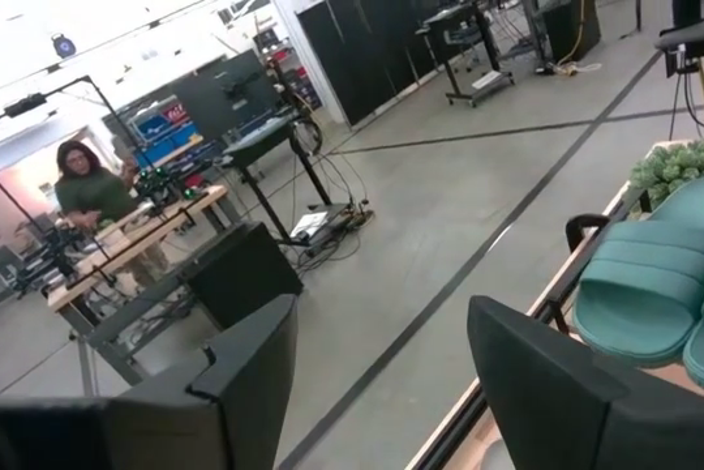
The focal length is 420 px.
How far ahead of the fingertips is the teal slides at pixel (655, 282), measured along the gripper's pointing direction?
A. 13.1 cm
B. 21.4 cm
B
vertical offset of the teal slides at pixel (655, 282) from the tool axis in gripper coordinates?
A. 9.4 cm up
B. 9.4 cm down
B
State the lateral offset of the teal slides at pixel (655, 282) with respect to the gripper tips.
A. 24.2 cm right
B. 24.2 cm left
A
